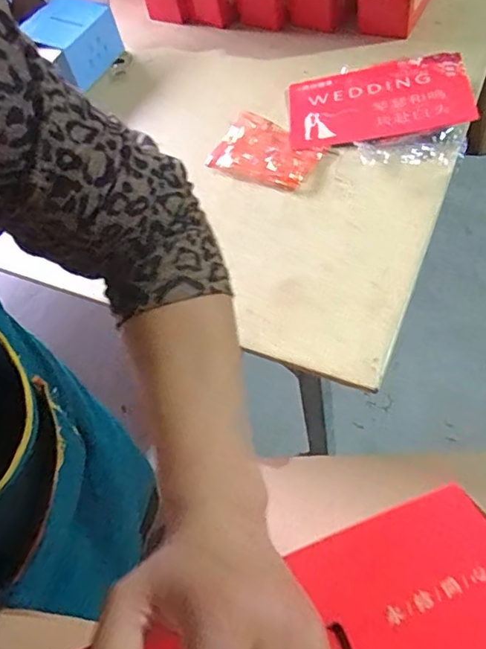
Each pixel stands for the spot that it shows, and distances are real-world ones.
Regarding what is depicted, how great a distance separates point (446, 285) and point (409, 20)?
0.759 metres

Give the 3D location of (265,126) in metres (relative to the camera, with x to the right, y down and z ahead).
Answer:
(0.043, -0.370, 0.987)

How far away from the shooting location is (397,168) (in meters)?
0.869

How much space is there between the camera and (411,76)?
38.16 inches

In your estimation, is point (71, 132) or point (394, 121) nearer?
point (71, 132)

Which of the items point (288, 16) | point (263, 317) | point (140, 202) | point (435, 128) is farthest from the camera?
point (288, 16)

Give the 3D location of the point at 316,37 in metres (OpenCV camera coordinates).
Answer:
(0.160, -0.625, 1.127)

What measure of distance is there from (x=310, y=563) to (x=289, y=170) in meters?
0.700

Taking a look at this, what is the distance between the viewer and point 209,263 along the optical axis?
36.7 cm

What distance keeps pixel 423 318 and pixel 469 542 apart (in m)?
1.258

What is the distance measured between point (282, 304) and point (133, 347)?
45.1cm

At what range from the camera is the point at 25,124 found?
0.267 meters

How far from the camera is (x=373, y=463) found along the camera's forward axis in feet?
2.527

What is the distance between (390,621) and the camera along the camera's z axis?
0.317m

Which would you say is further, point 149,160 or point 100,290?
point 100,290

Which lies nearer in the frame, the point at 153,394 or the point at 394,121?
the point at 153,394

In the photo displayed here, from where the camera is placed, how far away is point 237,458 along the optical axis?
33.5 cm

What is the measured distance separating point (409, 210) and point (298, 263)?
0.198 meters

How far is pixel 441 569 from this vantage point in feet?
1.089

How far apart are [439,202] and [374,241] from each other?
0.433ft

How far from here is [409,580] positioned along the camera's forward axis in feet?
1.083

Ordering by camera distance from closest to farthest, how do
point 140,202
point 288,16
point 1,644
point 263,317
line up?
1. point 140,202
2. point 1,644
3. point 263,317
4. point 288,16

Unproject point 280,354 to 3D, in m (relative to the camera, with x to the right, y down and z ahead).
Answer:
(0.050, 0.037, 0.730)
